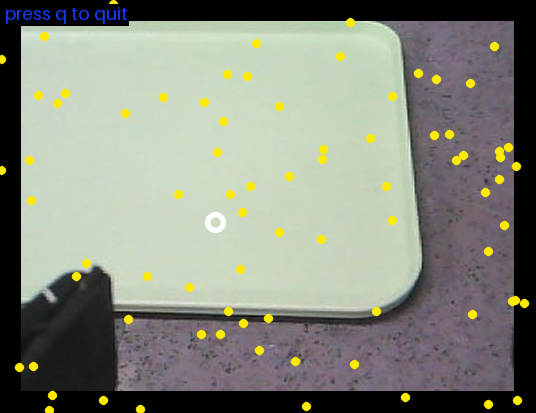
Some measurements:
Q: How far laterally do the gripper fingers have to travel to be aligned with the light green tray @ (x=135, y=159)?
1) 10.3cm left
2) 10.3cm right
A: 1)
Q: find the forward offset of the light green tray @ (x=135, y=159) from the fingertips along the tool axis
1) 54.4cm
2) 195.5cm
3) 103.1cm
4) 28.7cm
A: 4)
